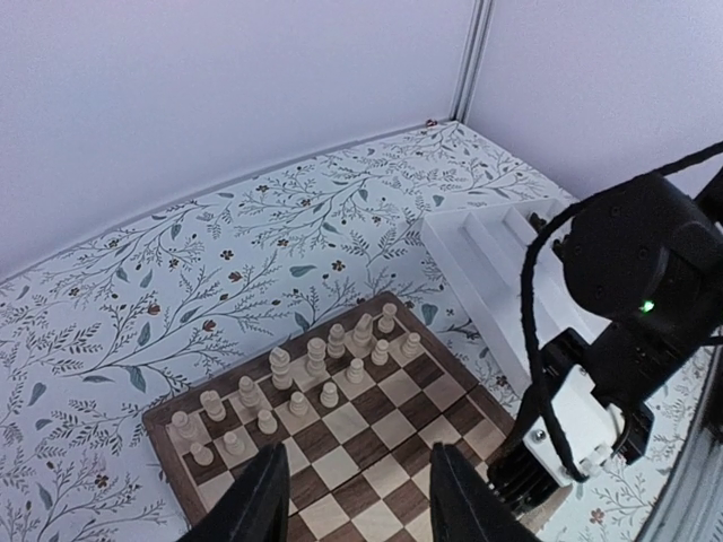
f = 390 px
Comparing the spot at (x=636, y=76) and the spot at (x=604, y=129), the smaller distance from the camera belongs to the spot at (x=636, y=76).
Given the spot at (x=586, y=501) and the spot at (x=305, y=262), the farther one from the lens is the spot at (x=305, y=262).
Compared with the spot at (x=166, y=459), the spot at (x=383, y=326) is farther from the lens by 112 millimetres.
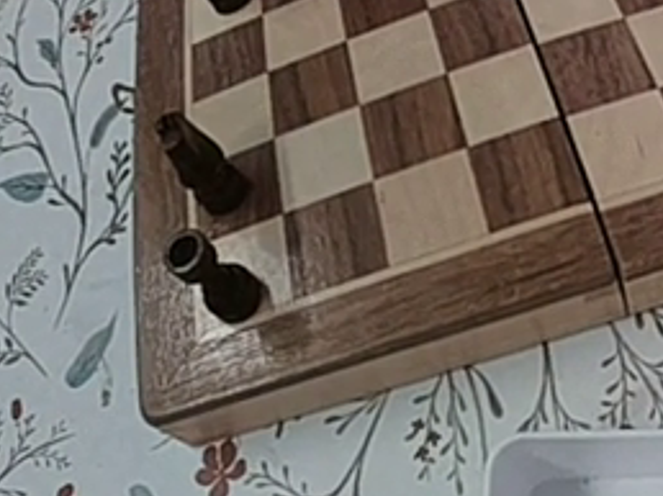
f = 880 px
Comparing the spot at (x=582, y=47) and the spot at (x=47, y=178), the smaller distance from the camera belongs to the spot at (x=582, y=47).
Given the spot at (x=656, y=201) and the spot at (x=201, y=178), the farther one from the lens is the spot at (x=201, y=178).
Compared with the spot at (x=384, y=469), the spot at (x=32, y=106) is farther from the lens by 149 millimetres.
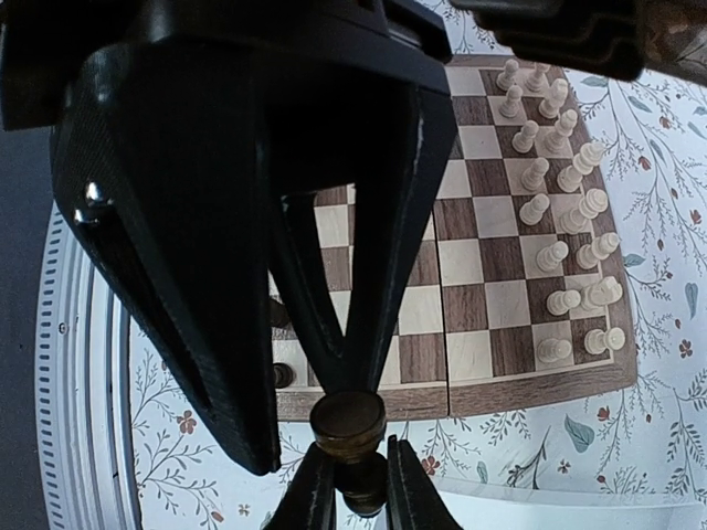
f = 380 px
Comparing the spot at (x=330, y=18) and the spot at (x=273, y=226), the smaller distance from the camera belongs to the spot at (x=330, y=18).
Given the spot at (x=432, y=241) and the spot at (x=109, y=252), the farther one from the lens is the spot at (x=432, y=241).
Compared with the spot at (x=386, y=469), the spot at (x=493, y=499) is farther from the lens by 127 millimetres.
